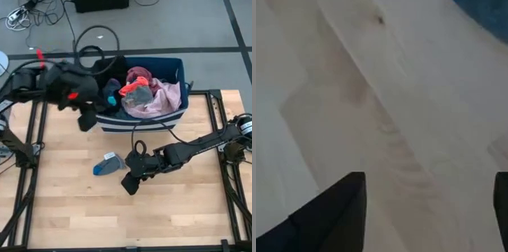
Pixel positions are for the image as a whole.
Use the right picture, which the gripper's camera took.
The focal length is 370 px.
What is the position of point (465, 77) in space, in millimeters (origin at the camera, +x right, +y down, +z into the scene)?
(58, -34, 252)

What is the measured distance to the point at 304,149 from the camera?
0.319 m

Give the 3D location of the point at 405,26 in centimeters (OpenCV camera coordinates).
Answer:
(1.8, -7.7, 28.2)

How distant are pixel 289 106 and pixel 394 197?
5.26 inches

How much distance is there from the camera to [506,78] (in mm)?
237

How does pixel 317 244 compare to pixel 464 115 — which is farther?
pixel 464 115

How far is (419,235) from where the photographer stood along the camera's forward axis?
0.834ft

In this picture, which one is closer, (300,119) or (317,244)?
(317,244)

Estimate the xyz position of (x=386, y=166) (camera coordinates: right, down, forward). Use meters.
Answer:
(0.004, 0.030, 0.274)

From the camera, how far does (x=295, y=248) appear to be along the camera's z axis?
0.206 feet

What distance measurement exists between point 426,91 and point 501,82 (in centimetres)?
5.4

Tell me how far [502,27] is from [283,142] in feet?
0.683

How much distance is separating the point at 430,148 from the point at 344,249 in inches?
7.27

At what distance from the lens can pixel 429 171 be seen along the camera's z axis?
0.842ft

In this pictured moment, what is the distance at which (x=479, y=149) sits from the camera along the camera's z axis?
241 millimetres

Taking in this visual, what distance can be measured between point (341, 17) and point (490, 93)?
149mm

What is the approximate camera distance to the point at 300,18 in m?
0.342

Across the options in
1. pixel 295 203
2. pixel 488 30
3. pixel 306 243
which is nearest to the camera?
pixel 306 243

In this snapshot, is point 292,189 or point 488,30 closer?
point 488,30

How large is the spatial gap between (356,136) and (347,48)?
76mm

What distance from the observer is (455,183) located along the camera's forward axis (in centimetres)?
24.6

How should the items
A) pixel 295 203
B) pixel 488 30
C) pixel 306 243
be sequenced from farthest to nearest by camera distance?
pixel 295 203
pixel 488 30
pixel 306 243

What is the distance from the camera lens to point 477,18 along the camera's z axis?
9.83 inches
